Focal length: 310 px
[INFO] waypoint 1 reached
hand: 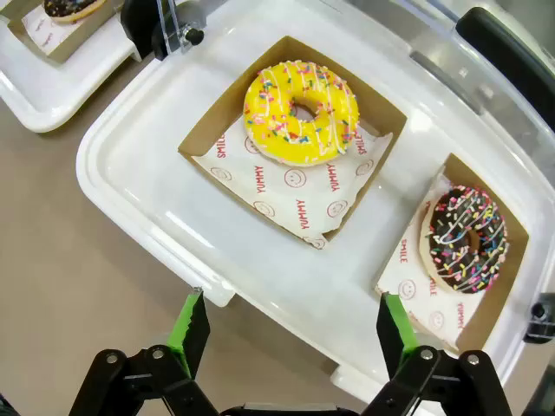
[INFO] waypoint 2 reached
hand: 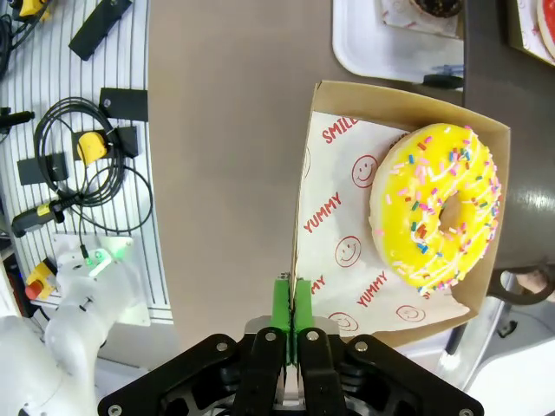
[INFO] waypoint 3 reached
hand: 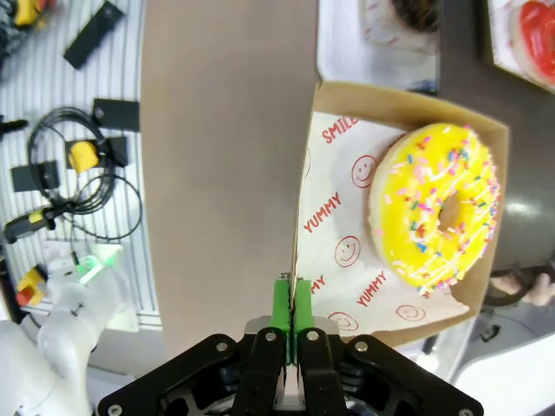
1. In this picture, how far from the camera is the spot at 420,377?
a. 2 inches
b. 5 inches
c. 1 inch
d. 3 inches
d. 3 inches
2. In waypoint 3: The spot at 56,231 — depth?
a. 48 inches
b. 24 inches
b. 24 inches
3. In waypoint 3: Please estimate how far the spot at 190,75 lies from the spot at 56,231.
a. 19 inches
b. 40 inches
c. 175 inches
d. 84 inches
a. 19 inches
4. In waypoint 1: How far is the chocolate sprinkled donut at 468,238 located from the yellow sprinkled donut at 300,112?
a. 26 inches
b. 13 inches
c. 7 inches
c. 7 inches
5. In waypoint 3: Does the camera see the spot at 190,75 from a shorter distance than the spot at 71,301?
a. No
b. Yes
b. Yes
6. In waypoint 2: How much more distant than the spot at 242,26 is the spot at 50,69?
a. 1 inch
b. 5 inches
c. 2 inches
b. 5 inches
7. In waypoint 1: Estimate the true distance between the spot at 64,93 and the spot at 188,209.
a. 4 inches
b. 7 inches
b. 7 inches
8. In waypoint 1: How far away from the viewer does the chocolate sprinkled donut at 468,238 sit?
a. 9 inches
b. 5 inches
a. 9 inches
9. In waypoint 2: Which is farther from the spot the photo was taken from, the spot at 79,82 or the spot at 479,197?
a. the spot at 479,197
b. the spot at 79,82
b. the spot at 79,82
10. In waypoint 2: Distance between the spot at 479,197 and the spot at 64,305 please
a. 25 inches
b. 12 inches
a. 25 inches
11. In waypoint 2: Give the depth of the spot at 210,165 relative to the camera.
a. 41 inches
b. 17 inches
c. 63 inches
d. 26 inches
b. 17 inches
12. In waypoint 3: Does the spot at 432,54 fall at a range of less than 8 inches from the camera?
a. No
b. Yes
a. No
